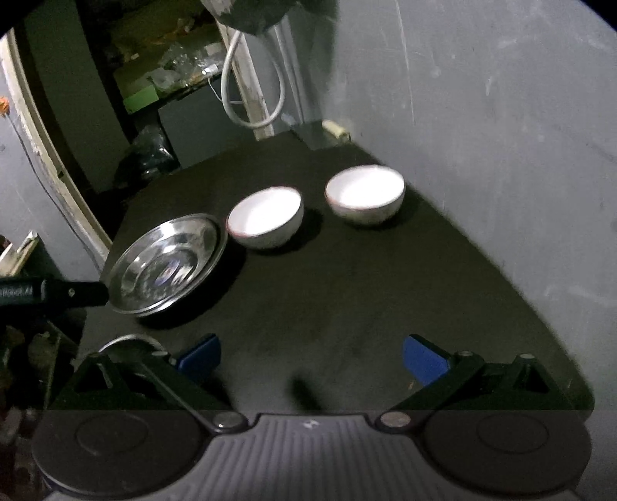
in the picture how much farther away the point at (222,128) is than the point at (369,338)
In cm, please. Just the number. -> 86.5
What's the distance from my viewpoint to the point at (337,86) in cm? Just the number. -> 43.8
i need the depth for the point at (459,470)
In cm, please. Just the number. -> 3.6
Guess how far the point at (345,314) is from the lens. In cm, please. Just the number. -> 23.4
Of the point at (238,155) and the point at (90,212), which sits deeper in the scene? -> point at (90,212)
